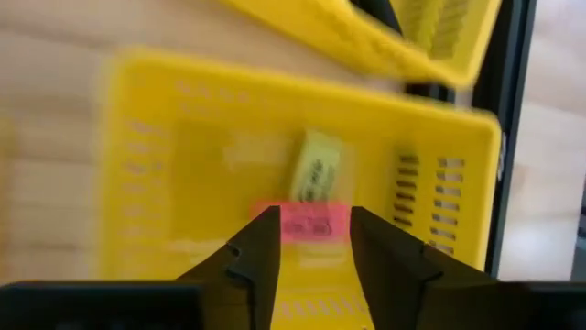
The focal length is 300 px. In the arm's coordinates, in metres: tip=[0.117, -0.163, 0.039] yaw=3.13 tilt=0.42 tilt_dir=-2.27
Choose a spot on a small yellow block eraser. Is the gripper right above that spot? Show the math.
Small yellow block eraser: at (315, 174)
Where the gripper would land: (290, 201)
Gap right in the image ~ 0.013 m
Gap up in the image ~ 0.013 m
Image right, in the arm's axes = (cos(yaw), sin(yaw)) = (cos(3.13), sin(3.13)) = (-1.000, 0.012)
Image up, in the arm's axes = (-sin(yaw), cos(yaw)) = (-0.012, -1.000)
Move = gap right * image right + gap up * image up = 0.013 * (-1.000, 0.012) + 0.013 * (-0.012, -1.000) = (-0.013, -0.013) m
New position = tip + move = (0.117, -0.163) + (-0.013, -0.013) = (0.104, -0.176) m
Distance to move = sqrt((-0.013)**2 + (-0.013)**2) = 0.018 m
Lined up (within 0.02 m)? 0.018 < 0.02, so yes
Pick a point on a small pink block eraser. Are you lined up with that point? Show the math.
Small pink block eraser: at (307, 221)
Where the gripper would land: (290, 201)
Gap right in the image ~ 0.006 m
Gap up in the image ~ -0.009 m
Image right, in the arm's axes = (cos(yaw), sin(yaw)) = (cos(3.13), sin(3.13)) = (-1.000, 0.012)
Image up, in the arm's axes = (-sin(yaw), cos(yaw)) = (-0.012, -1.000)
Move = gap right * image right + gap up * image up = 0.006 * (-1.000, 0.012) + (-0.009) * (-0.012, -1.000) = (-0.006, 0.009) m
New position = tip + move = (0.117, -0.163) + (-0.006, 0.009) = (0.111, -0.154) m
Distance to move = sqrt((-0.006)**2 + 0.009**2) = 0.011 m
Lined up (within 0.02 m)? 0.011 < 0.02, so yes
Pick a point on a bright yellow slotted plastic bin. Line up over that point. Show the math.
Bright yellow slotted plastic bin: at (150, 183)
Where the gripper would land: (290, 201)
Gap right in the image ~ -0.062 m
Gap up in the image ~ 0.011 m
Image right, in the arm's axes = (cos(yaw), sin(yaw)) = (cos(3.13), sin(3.13)) = (-1.000, 0.012)
Image up, in the arm's axes = (-sin(yaw), cos(yaw)) = (-0.012, -1.000)
Move = gap right * image right + gap up * image up = -0.062 * (-1.000, 0.012) + 0.011 * (-0.012, -1.000) = (0.062, -0.012) m
New position = tip + move = (0.117, -0.163) + (0.062, -0.012) = (0.179, -0.175) m
Distance to move = sqrt(0.062**2 + (-0.012)**2) = 0.063 m
Lined up before moving (within 0.02 m)? 0.063 >= 0.02, so no
